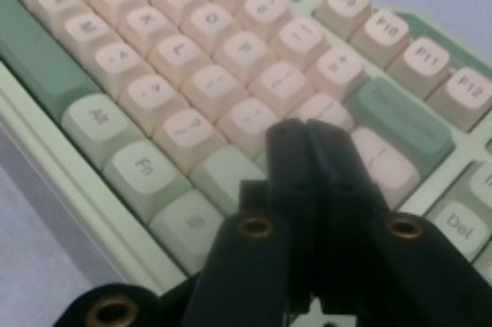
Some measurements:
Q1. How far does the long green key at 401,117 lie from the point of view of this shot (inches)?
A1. 5.9

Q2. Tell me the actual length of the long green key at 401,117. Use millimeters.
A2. 37

